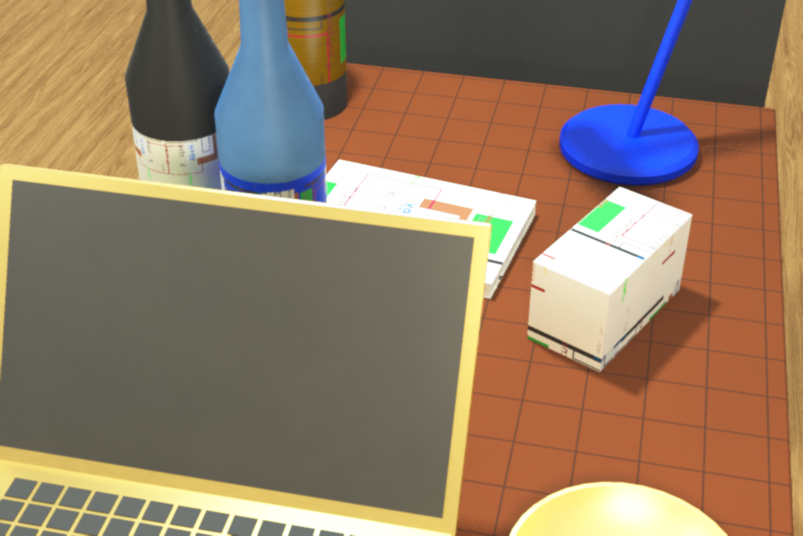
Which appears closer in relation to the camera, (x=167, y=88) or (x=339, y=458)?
(x=339, y=458)

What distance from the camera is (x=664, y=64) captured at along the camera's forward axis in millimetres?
1116

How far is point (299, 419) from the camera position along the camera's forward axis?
2.562 feet

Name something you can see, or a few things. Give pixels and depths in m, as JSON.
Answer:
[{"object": "box", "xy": [607, 277], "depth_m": 0.884}]

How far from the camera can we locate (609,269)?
0.892 m

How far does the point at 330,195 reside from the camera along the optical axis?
1.078 metres

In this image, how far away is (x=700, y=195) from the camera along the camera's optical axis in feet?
3.633

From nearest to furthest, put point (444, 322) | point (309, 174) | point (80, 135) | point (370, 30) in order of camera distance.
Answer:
point (444, 322), point (309, 174), point (370, 30), point (80, 135)

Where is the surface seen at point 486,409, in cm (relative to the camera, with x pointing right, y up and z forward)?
(6.1, -10.2, 88.2)

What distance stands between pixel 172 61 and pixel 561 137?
43.4cm

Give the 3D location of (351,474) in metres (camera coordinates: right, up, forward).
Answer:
(-0.032, -0.131, 0.779)

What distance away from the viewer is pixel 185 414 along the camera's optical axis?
795 mm

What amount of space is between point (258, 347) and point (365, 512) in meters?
0.126

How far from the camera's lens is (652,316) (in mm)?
963

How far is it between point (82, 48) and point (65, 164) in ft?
1.843

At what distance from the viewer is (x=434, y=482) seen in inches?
30.30

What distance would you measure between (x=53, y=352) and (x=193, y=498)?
0.134m

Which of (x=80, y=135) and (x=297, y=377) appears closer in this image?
(x=297, y=377)
